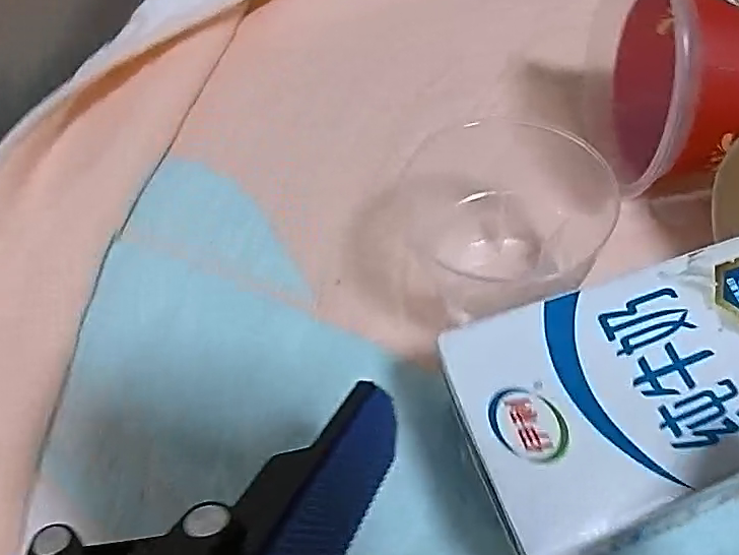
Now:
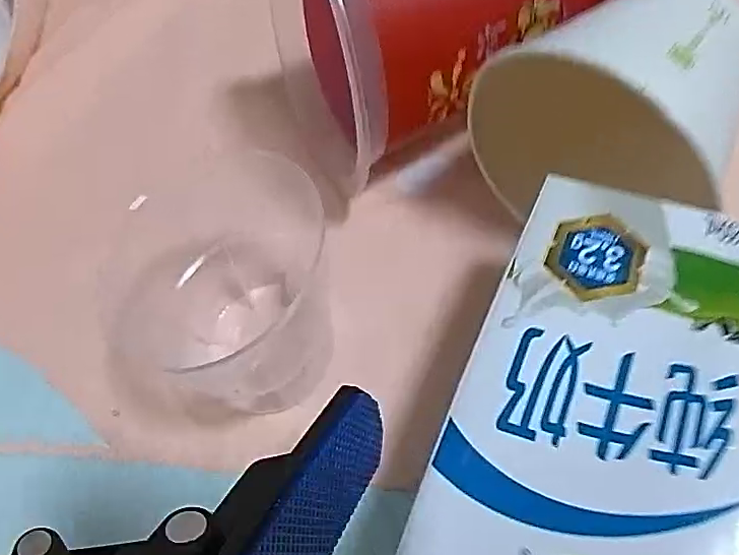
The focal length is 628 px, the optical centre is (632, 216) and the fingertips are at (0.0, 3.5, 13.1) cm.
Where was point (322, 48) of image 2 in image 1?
[632, 70]
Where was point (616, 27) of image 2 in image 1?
out of view
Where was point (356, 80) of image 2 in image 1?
[674, 117]
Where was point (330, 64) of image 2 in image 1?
[636, 87]
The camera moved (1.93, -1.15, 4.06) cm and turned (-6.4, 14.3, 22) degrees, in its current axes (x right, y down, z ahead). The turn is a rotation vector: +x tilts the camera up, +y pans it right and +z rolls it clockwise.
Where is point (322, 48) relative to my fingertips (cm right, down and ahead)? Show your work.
Match in image 1: (632, 70)
Lens distortion: too large to triangulate
Depth by eye ≈ 19.1 cm
Right of the camera ≈ -10.6 cm
Down from the camera ≈ -5.8 cm
From the fingertips = (right, down, depth) − fingertips = (-10.6, -5.8, 19.1) − (0.0, 3.5, 13.1) = (-10.6, -9.3, 6.0) cm
Would closing now pinch that exact spot? no
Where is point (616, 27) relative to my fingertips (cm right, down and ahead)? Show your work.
Match in image 1: out of view, so can't triangulate
Depth by eye ≈ 15.9 cm
Right of the camera = (x − centre x) × depth / focal length = (616 − 632) × 15.9 / 628 = -0.4 cm
Down from the camera = (y − centre y) × depth / focal length = (27 − 216) × 15.9 / 628 = -4.8 cm
From the fingertips = (right, down, depth) − fingertips = (-0.4, -4.8, 15.9) − (0.0, 3.5, 13.1) = (-0.4, -8.3, 2.8) cm
Would closing now pinch that exact spot? no
